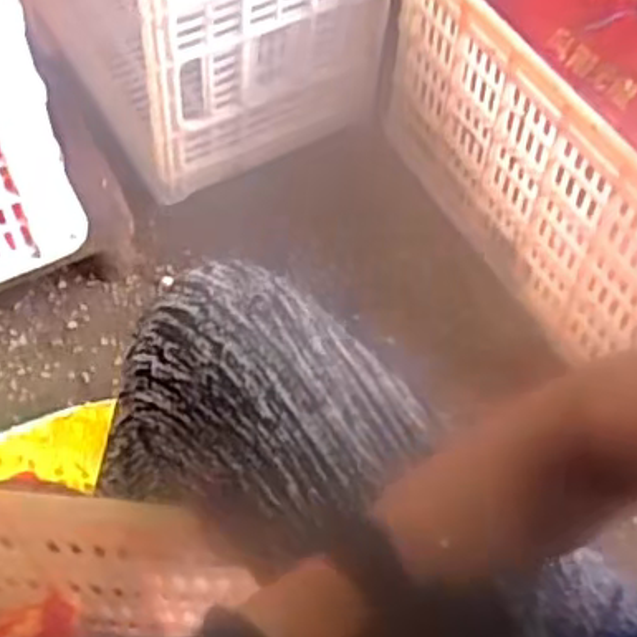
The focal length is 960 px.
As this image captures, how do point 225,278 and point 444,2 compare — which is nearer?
point 225,278

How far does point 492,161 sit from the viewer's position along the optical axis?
3.377 feet

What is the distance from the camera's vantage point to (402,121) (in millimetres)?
1101

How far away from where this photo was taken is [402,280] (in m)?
1.077

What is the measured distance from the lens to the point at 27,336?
1017mm

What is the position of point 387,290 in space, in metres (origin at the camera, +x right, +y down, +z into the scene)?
(0.077, -0.031, 1.072)

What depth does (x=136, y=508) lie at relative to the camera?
601 millimetres

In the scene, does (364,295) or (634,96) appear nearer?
(634,96)

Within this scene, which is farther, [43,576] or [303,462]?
[43,576]

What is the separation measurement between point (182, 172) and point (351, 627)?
30.44 inches

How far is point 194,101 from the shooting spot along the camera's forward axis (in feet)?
3.303

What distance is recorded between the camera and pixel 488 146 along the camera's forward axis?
1.024m

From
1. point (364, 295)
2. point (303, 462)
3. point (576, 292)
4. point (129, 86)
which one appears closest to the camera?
point (303, 462)

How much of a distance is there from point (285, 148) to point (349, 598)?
2.632 ft

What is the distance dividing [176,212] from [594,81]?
478 millimetres

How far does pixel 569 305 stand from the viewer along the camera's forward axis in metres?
0.954

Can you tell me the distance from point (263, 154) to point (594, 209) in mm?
401

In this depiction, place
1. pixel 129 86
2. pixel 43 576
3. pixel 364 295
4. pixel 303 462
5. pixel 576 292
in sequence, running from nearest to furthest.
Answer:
pixel 303 462 < pixel 43 576 < pixel 576 292 < pixel 364 295 < pixel 129 86

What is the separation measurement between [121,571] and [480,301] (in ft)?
1.747

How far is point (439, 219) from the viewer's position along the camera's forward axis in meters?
1.105

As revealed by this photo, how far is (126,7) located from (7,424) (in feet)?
2.055

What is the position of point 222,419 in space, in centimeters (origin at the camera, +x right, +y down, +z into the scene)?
(-4.6, 4.9, 45.8)

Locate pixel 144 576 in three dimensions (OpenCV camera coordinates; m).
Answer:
(-0.125, 0.185, 0.679)
